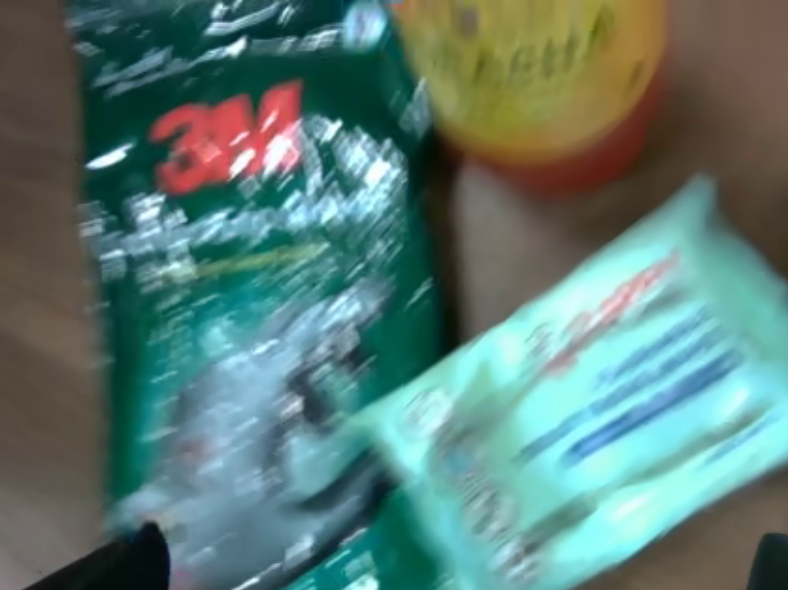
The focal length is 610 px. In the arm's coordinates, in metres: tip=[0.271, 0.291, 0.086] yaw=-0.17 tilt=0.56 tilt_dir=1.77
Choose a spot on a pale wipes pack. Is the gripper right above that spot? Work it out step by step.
Pale wipes pack: at (615, 419)
Where the gripper would land: (515, 494)
Error right in the picture: about 0.025 m
Error up in the picture: about 0.019 m
Picture right, in the arm's axes = (cos(yaw), sin(yaw)) = (cos(-0.17), sin(-0.17)) = (0.986, -0.169)
Picture up, in the arm's axes = (-sin(yaw), cos(yaw)) = (0.169, 0.986)
Move = error right * picture right + error up * picture up = 0.025 * (0.986, -0.169) + 0.019 * (0.169, 0.986) = (0.028, 0.015) m
New position = tip + move = (0.271, 0.291) + (0.028, 0.015) = (0.299, 0.306) m
Distance to move = sqrt(0.028^2 + 0.015^2) = 0.032 m
Lined up (within 0.02 m)? 0.032 >= 0.02, so no
